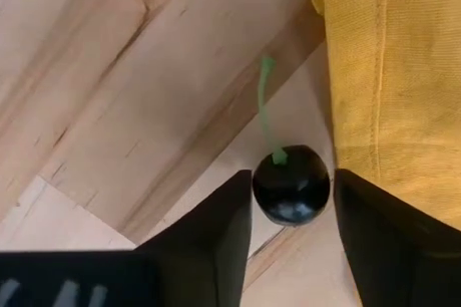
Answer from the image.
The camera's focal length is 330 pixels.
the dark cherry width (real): 0.023 m
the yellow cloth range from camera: 0.090 m
